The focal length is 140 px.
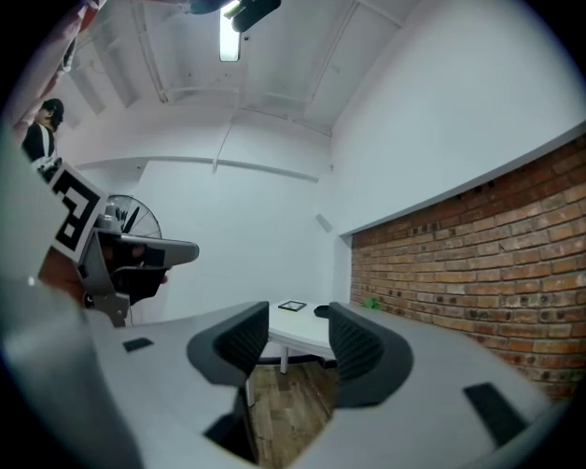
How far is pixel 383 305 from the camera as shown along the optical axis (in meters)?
0.888

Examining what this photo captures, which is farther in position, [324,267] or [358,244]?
[324,267]

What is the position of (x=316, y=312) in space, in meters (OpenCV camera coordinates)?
(0.151, 0.506, 0.835)

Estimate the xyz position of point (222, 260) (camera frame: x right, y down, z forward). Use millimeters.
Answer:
(-685, 250, 1277)

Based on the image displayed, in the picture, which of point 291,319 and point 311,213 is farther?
point 311,213

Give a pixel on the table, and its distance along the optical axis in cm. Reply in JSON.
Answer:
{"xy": [302, 336], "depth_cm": 54.0}

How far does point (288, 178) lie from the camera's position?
163.6 centimetres

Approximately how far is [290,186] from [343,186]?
61.4 centimetres

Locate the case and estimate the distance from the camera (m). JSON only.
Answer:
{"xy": [323, 312], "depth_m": 0.832}

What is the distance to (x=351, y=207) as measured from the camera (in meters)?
1.265

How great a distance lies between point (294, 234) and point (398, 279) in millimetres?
1051

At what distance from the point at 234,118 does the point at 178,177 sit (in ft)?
3.717

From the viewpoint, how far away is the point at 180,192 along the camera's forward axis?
1.291 metres

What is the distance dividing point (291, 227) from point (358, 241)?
71.5 cm

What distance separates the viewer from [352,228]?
4.007 ft

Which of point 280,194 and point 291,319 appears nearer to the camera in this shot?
point 291,319

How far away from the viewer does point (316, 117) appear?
1755 millimetres

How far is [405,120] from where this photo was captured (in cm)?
63.1

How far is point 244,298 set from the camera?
1247mm
